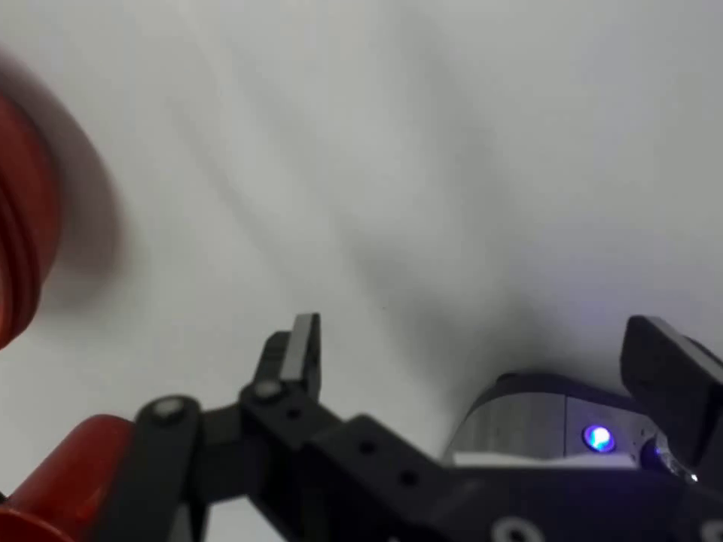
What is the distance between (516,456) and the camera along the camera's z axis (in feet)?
0.692

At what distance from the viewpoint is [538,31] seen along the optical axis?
0.189 metres

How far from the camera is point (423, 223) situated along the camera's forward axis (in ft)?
0.793

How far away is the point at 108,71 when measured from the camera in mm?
250

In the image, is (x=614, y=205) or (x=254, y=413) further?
(x=614, y=205)

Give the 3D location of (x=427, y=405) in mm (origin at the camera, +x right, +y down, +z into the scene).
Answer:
(36, 73, 300)

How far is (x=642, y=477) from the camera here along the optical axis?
0.093 metres

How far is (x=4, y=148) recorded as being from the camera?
0.236 metres

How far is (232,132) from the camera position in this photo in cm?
24.7

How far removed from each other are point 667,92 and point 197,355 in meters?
0.276

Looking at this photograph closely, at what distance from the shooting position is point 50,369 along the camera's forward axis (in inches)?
15.53

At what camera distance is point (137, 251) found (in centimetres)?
30.4

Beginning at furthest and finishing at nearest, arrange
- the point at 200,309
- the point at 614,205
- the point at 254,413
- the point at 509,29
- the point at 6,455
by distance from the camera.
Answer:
the point at 6,455, the point at 200,309, the point at 614,205, the point at 509,29, the point at 254,413

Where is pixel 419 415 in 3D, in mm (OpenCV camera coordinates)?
(32, 80, 306)

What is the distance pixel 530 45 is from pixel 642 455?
0.500 ft

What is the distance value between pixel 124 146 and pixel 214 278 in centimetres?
7.9

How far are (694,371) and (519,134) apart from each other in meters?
0.112

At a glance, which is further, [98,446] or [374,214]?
[98,446]

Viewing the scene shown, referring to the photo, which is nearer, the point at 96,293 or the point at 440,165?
the point at 440,165

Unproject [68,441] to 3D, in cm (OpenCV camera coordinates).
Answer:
(-20.7, 12.0, 39.2)

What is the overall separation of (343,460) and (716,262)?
0.189 metres

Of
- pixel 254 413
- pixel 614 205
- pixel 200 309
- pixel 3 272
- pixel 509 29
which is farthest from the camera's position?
pixel 200 309

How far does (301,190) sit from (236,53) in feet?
0.205
